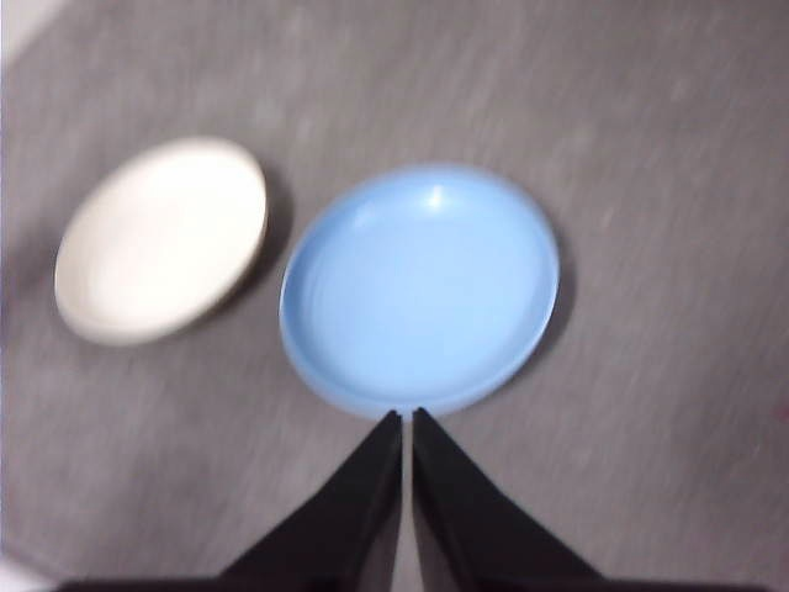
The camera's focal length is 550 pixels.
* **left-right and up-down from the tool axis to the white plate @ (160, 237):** Left by 217 mm, down by 61 mm.
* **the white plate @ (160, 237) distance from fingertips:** 440 mm.
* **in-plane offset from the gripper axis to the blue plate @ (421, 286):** Right by 12 mm, down by 70 mm.
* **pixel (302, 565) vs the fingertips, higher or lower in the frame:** Lower.
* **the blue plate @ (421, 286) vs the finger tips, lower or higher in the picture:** Higher.
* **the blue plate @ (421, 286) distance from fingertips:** 285 mm.
